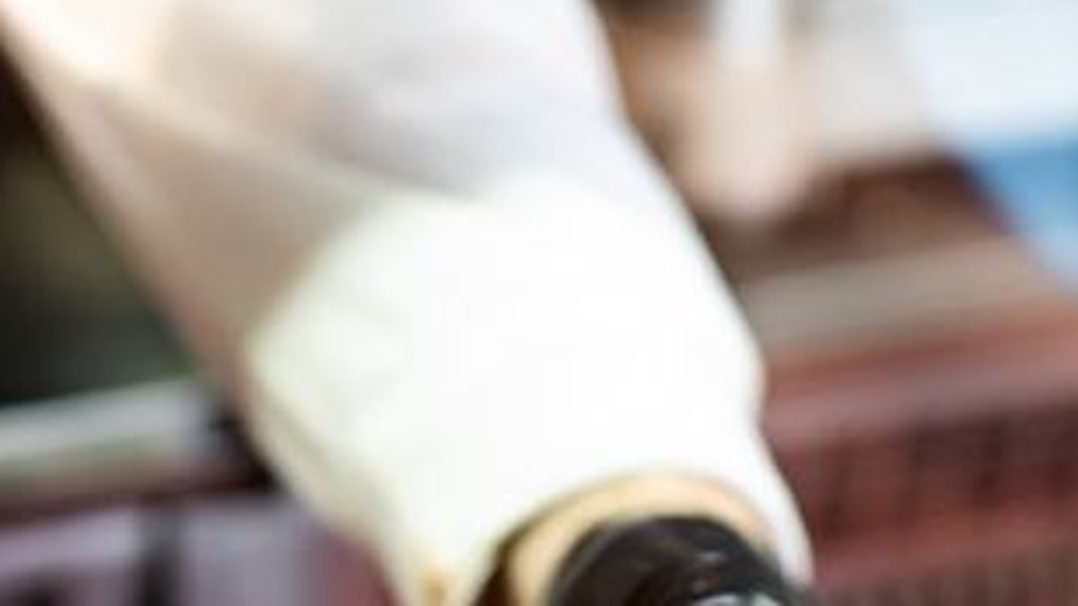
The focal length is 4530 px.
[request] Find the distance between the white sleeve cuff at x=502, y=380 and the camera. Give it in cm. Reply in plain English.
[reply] About 110.7 centimetres.
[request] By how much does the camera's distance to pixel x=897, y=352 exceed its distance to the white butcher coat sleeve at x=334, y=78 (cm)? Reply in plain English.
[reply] Depth difference is 22.9 centimetres.
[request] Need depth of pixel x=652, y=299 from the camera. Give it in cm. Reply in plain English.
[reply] 112.0 centimetres.
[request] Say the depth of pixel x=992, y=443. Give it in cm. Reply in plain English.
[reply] Depth: 142.4 centimetres.
